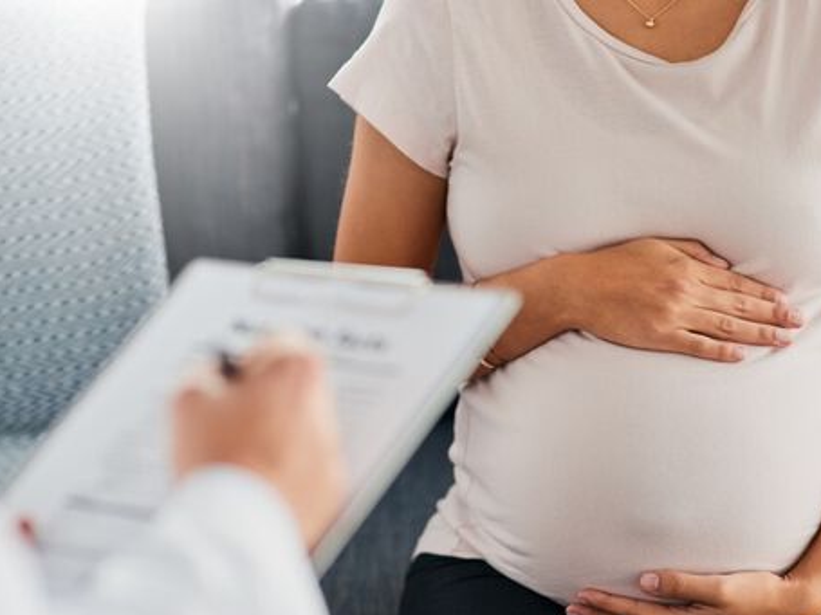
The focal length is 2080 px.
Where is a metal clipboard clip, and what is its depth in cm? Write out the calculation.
Pixel: (340, 285)
Edges: (255, 280), (426, 291)
Apparent span = √((426 - 255)² + (291 - 280)²) = 171 px
Real span ≈ 10.0 cm
Depth = focal length · real span / apparent span = 2080 · 10.0 / 171 = 121.6 cm
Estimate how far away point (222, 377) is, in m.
1.16
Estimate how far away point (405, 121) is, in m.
1.59
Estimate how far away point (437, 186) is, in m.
1.63
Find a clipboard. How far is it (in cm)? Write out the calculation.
Pixel: (228, 311)
Edges: (4, 498), (509, 293)
Apparent span = √((509 - 4)² + (498 - 293)²) = 545 px
Real span ≈ 31.0 cm
Depth = focal length · real span / apparent span = 2080 · 31.0 / 545 = 118.3 cm
